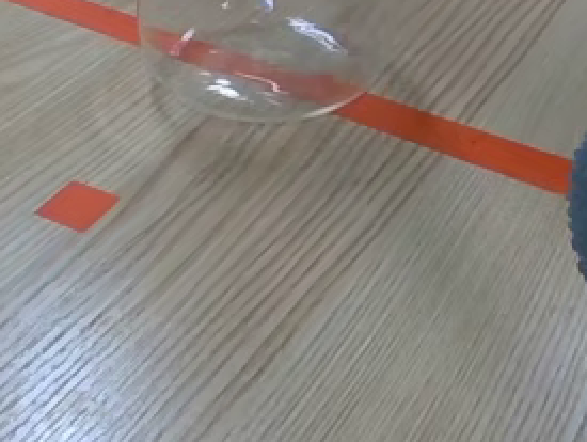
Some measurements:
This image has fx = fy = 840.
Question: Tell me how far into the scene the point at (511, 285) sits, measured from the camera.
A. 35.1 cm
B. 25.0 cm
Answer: B.

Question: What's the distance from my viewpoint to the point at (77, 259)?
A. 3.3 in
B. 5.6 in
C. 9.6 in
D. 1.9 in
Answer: C.

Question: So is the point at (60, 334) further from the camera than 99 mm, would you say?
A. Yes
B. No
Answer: A.

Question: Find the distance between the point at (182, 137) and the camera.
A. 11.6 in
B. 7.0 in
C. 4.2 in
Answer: A.

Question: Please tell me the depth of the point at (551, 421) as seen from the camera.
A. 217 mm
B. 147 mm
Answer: A.

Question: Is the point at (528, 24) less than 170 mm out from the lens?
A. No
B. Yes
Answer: A.

